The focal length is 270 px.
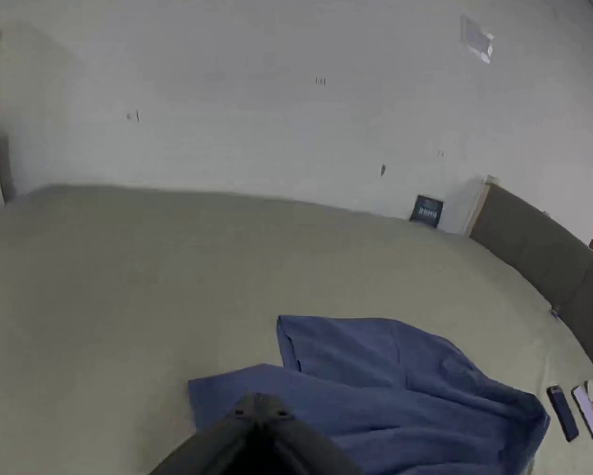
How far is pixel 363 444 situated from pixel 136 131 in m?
1.070

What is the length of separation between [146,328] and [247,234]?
1.230 ft

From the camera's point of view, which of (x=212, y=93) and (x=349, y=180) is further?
(x=349, y=180)

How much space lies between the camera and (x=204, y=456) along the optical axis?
0.180 feet

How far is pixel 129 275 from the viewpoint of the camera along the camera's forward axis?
1.357 ft

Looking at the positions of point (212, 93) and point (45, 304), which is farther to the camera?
point (212, 93)

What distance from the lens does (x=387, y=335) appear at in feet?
1.343

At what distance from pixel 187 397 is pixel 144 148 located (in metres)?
0.899

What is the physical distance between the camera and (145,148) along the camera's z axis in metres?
0.847

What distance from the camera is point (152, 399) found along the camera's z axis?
232mm

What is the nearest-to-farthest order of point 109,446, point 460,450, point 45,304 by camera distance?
point 109,446, point 460,450, point 45,304

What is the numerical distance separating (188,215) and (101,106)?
588 mm

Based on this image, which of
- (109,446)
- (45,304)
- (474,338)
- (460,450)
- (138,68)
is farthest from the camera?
(138,68)

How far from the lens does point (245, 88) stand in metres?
0.844

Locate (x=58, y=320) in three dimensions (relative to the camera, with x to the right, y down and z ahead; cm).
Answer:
(-35.5, 10.9, 27.7)

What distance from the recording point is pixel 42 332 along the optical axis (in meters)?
0.249

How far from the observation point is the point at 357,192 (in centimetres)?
110.7

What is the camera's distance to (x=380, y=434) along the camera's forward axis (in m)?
0.240

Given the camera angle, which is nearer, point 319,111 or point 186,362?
point 186,362

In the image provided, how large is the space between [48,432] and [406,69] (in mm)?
1371

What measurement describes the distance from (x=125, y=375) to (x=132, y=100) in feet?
3.012

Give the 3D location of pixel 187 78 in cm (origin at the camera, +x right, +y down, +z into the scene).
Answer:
(-34.9, -56.8, 78.2)

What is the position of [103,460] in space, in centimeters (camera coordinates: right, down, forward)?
(-18.9, 21.4, 14.9)
